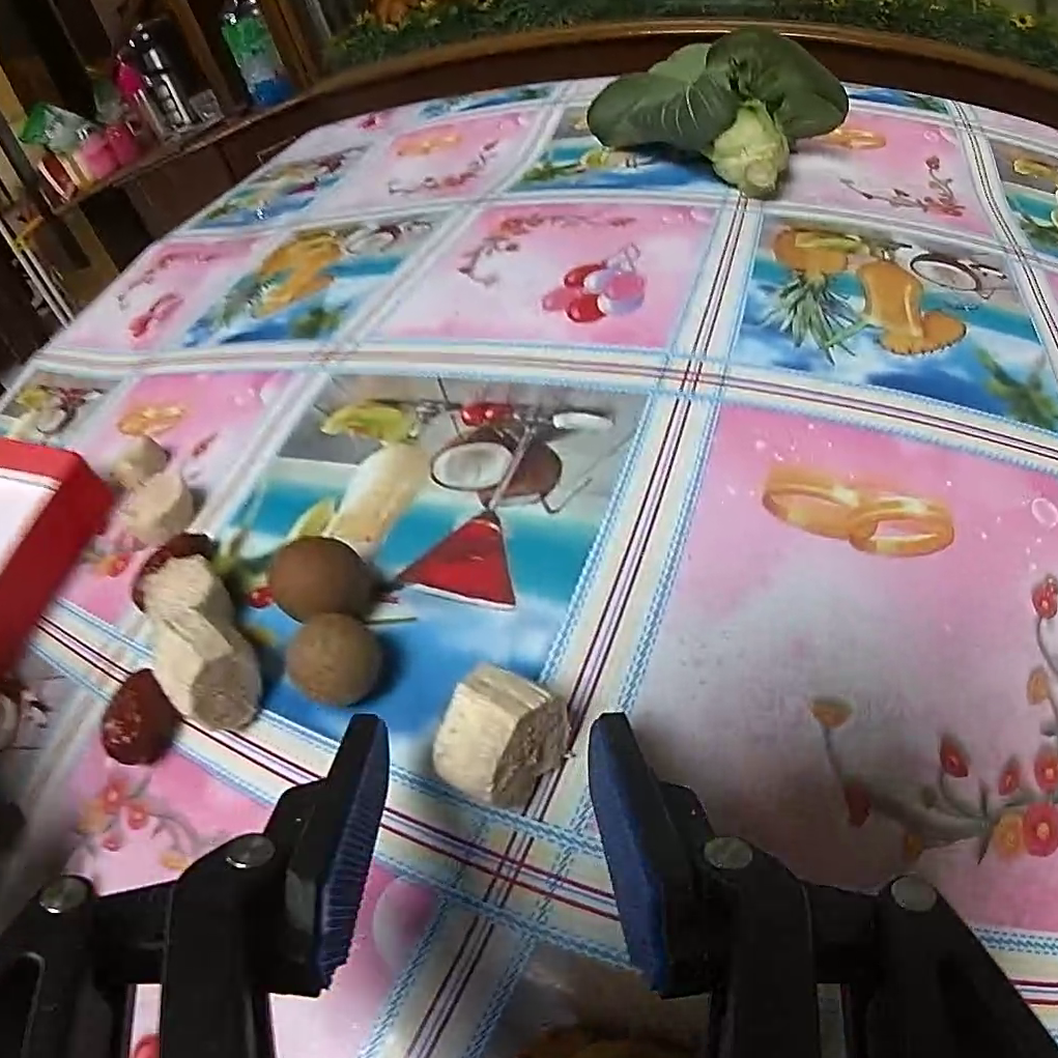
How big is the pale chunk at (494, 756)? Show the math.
True span ≈ 2.5 cm
Endpoints: (475, 799), (529, 680)
Apparent span = √((529 - 475)² + (799 - 680)²) = 131 px
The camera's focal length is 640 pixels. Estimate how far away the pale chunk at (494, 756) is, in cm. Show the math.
Distance from the camera = focal length · true span / apparent span = 640 · 2.5 / 131 = 12.2 cm
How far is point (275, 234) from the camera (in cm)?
37.2
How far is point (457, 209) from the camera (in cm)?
31.1
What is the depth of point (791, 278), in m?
0.21
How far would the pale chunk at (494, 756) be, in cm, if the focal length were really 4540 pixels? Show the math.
Distance from the camera = focal length · true span / apparent span = 4540 · 2.5 / 131 = 86.6 cm
